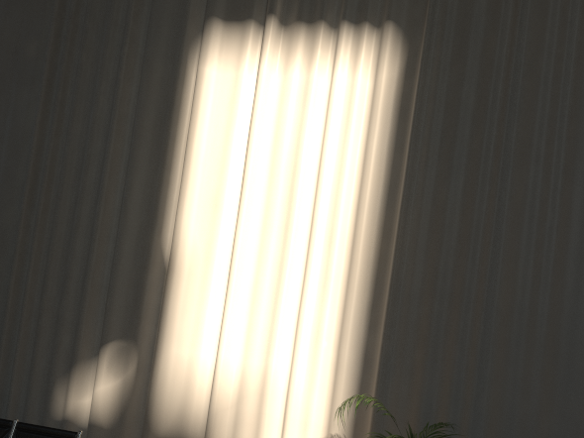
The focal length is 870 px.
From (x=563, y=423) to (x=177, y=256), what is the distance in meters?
3.47

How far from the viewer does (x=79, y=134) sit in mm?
8192

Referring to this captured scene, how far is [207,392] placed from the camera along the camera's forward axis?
7.26m

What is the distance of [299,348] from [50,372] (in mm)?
2345

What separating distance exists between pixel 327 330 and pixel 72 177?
282 centimetres

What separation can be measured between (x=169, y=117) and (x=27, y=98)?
4.99 feet

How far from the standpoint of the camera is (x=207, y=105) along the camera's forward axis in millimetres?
7771

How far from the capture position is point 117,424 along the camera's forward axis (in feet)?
24.3

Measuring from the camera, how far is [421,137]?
23.3ft

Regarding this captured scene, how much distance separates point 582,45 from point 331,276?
2616 mm

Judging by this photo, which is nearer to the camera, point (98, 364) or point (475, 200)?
point (475, 200)

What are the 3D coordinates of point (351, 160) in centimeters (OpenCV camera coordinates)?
(49, -47, 722)

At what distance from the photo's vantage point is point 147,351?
7.54 metres

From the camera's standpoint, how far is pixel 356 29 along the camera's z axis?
7.46 metres

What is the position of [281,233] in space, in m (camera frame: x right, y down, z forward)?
(-0.09, 0.12, 7.32)

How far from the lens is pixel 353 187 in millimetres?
7197

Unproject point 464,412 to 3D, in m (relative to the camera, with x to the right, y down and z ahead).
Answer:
(1.32, 1.47, 6.46)

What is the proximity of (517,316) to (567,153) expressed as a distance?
1298 mm

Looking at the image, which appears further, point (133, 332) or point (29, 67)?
point (29, 67)

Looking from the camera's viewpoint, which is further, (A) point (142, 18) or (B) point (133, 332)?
(A) point (142, 18)

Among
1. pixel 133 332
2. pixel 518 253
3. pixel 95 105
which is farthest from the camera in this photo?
pixel 95 105

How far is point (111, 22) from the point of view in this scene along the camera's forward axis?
8256mm

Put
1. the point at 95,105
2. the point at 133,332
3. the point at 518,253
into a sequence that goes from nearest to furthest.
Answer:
the point at 518,253, the point at 133,332, the point at 95,105
